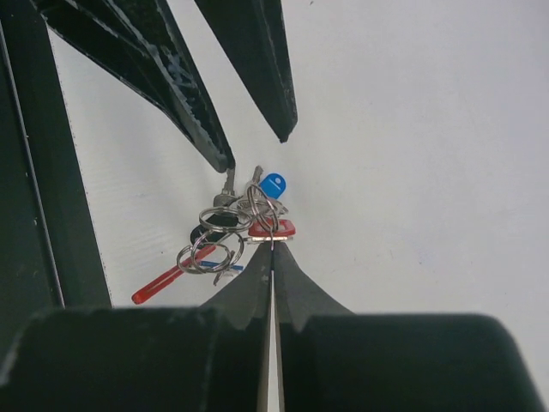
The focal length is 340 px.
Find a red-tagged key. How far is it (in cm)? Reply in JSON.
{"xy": [170, 275], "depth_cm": 28.5}
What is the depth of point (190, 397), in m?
0.029
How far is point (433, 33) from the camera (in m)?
0.426
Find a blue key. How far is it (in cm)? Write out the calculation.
Pixel: (273, 184)
Edges: (266, 177), (281, 193)
Span in pixels = √((281 − 266)² + (193 − 177)²) = 22 px
Physical span ≈ 2.2 cm
Distance = focal length × physical span ÷ span in pixels = 340 × 2.2 ÷ 22 = 34.0 cm
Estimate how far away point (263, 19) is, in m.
0.096
